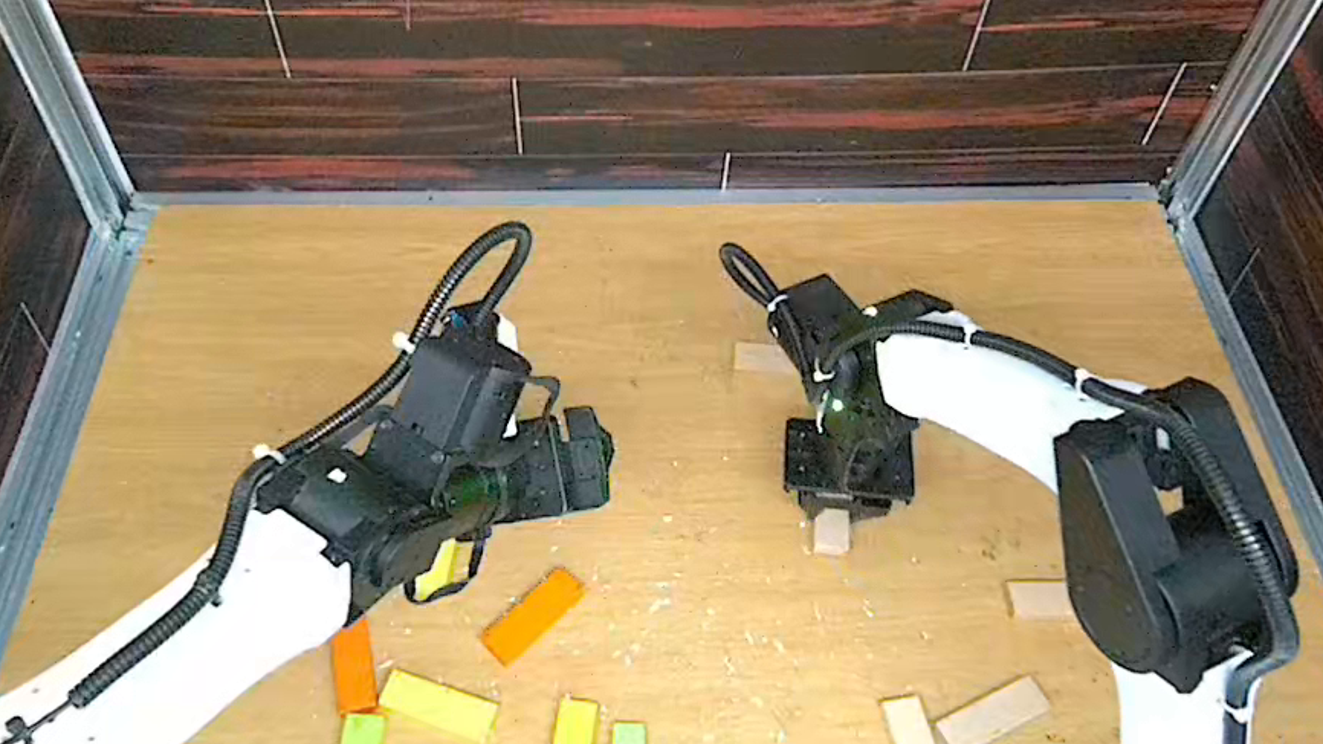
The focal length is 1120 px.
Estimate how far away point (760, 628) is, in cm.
91.5
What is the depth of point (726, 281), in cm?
95.1
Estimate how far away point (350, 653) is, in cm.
90.0
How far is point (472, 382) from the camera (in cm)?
60.2
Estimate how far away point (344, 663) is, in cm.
89.1
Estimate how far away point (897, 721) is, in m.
0.85
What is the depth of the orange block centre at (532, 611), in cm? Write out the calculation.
Real span ~ 9.1 cm
Endpoints: (489, 648), (575, 574)
Span in the image = sqrt((575 - 489)**2 + (648 - 574)**2) = 113 px
Distance from the camera = focal length * real span / span in the image = 1120 * 9.1 / 113 = 90.2 cm
